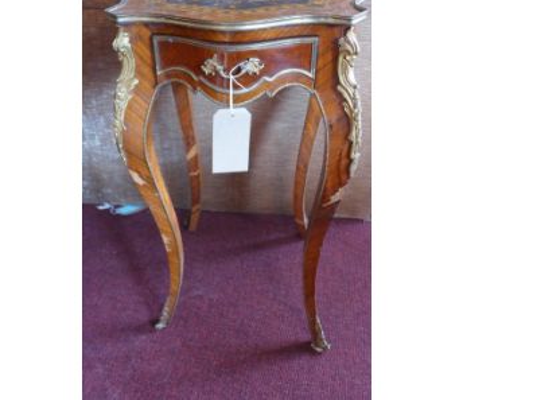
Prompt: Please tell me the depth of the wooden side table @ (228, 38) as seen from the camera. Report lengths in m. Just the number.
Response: 1.25

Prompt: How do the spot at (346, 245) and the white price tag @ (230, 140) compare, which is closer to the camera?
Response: white price tag @ (230, 140)

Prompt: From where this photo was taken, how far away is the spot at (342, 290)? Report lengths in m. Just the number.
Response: 1.72

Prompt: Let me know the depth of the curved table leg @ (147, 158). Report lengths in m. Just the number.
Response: 1.42

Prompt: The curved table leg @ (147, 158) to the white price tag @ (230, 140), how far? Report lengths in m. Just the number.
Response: 0.17

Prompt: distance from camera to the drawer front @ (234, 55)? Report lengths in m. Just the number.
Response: 1.28

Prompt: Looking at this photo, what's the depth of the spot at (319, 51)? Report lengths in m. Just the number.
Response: 1.30

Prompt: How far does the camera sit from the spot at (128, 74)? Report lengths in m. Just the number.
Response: 1.35

